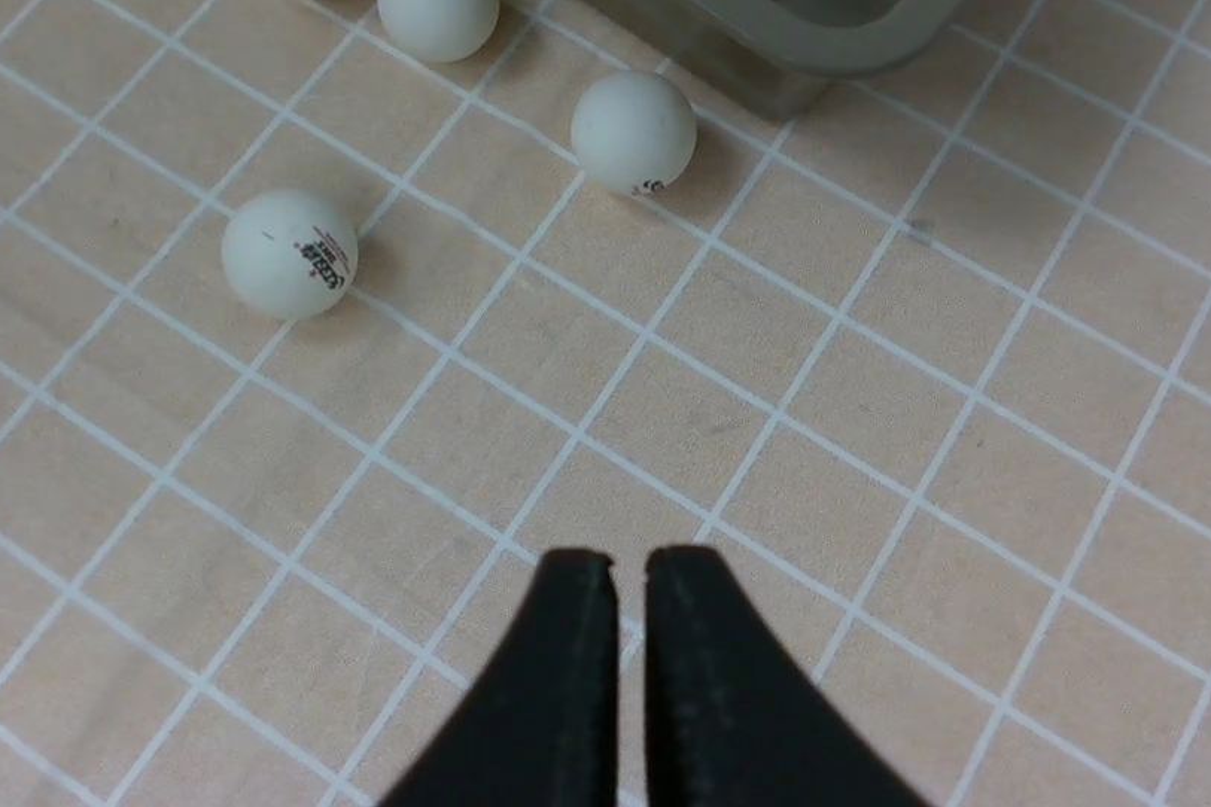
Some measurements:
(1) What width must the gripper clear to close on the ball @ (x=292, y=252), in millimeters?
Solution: 39
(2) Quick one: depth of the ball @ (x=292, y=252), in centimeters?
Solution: 39.0
